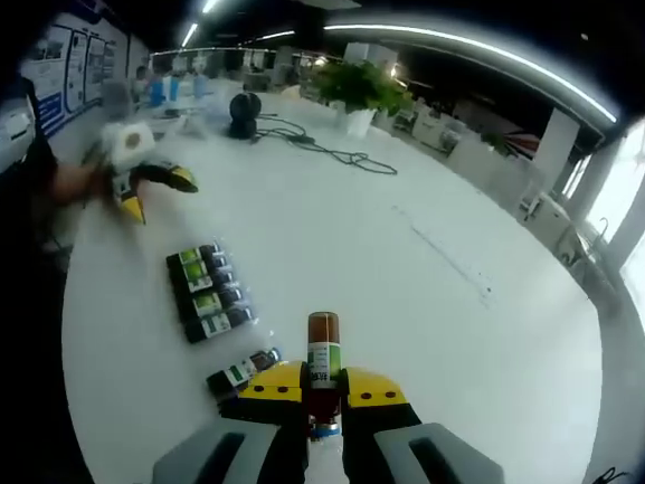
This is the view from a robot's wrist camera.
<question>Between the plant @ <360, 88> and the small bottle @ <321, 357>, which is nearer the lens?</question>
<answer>small bottle</answer>
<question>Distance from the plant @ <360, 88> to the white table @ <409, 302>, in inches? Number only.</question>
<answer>29.4</answer>
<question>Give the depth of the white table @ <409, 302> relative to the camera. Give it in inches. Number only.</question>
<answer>11.1</answer>
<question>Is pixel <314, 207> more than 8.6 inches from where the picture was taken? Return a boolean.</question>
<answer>true</answer>
